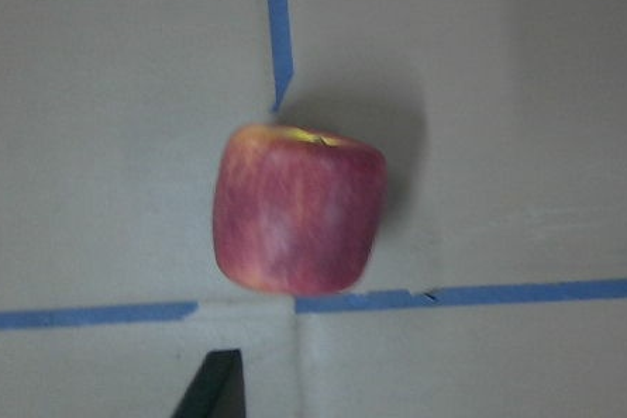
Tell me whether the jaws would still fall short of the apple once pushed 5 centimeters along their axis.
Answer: Yes
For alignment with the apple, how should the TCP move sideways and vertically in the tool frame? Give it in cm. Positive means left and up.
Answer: 5.2, 1.0
